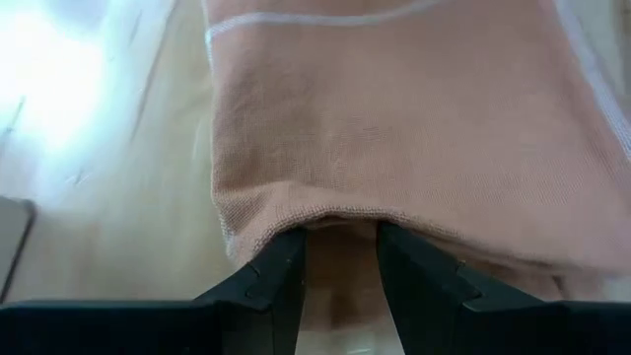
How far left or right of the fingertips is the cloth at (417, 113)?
My estimate is 38 millimeters to the right.
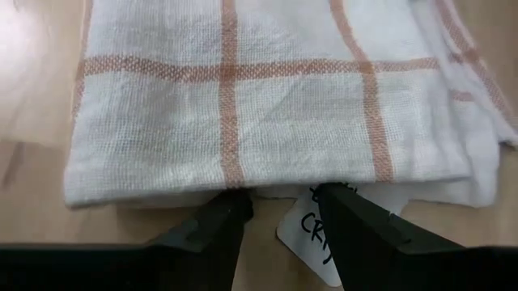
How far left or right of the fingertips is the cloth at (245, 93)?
My estimate is 16 millimeters to the left.
